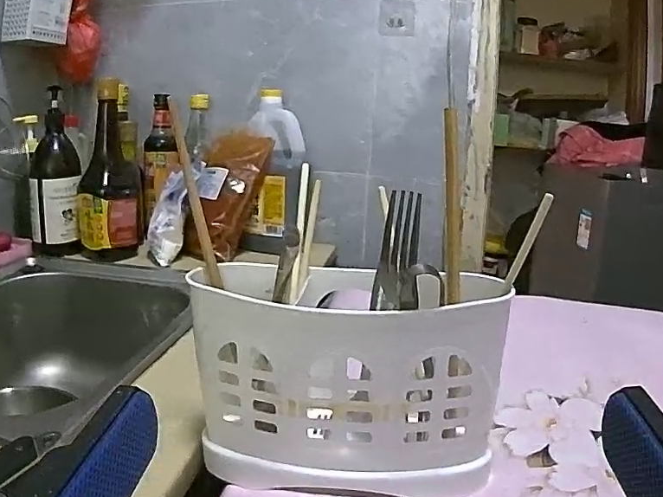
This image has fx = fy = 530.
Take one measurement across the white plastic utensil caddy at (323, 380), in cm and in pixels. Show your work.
Actual size ≈ 17.6 cm
Edge pixels: (199, 375), (497, 389)
Size in the image = √((497 − 199)² + (389 − 375)²) = 298 px
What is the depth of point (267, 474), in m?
0.295
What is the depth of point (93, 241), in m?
0.708
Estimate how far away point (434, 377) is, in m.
0.280
